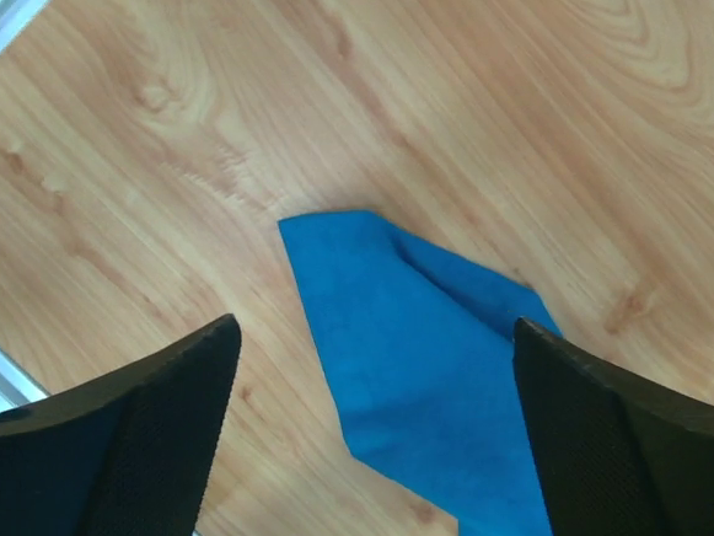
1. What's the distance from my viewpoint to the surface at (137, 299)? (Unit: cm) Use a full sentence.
The distance from the camera to the surface at (137, 299) is 27.2 centimetres.
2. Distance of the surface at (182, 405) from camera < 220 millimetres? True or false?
True.
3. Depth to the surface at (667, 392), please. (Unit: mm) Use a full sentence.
The camera sees the surface at (667, 392) at a depth of 87 millimetres.
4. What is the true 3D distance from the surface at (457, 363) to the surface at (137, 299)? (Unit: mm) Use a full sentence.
In the real scene, the surface at (457, 363) and the surface at (137, 299) are separated by 183 millimetres, point to point.
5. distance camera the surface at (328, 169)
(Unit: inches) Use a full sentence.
The estimated depth of the surface at (328, 169) from the camera is 9.9 inches.
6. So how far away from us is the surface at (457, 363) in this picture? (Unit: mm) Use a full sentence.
The surface at (457, 363) lies at roughly 269 millimetres from the camera.
